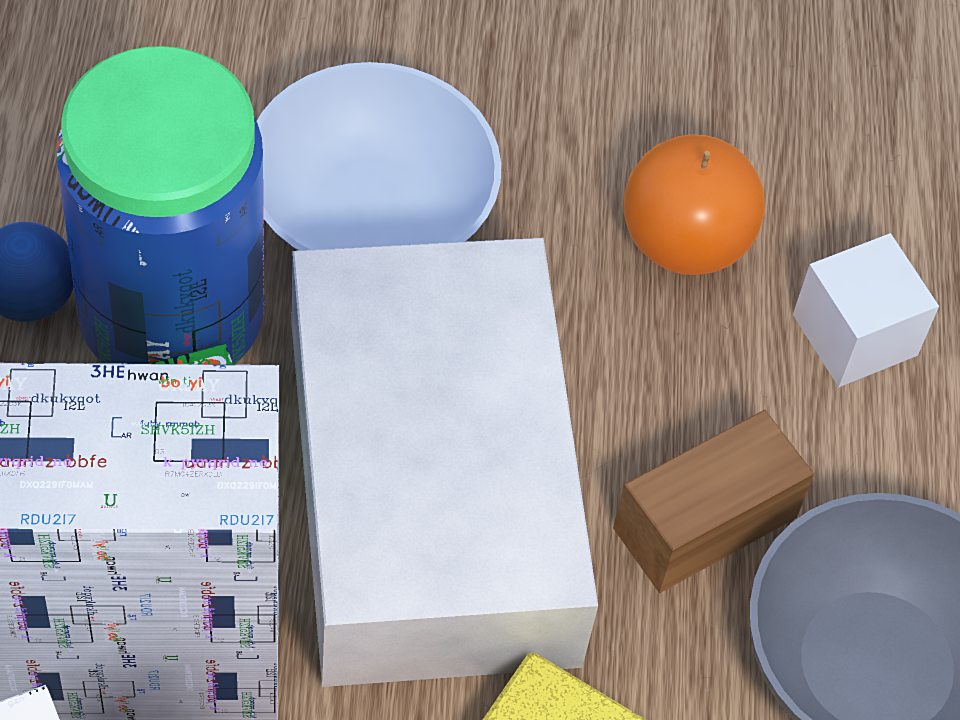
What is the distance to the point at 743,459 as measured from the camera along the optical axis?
99.8cm

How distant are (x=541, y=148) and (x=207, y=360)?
20.5 cm

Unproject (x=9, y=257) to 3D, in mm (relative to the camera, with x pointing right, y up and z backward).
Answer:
(-197, 43, -1022)

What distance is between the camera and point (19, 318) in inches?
40.75

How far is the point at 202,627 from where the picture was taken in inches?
33.79

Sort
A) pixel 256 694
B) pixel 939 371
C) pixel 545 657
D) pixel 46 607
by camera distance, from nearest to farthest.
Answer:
pixel 46 607 → pixel 256 694 → pixel 545 657 → pixel 939 371

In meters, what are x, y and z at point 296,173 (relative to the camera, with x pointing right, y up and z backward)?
(-0.082, 0.084, -1.095)

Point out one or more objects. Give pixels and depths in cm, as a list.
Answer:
- cube (864, 309): 103.9 cm
- ball (33, 272): 102.2 cm

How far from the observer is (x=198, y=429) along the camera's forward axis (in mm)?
815

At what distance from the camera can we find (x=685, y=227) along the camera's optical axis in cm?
104.8

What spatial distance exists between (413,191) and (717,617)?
0.241 m

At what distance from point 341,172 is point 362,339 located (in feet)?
0.442

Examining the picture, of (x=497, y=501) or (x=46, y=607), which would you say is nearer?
(x=46, y=607)

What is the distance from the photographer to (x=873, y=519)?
1001mm

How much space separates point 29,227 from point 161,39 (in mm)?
148

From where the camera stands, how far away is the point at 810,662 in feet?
3.257

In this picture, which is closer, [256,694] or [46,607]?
[46,607]

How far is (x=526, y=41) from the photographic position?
115.3 cm
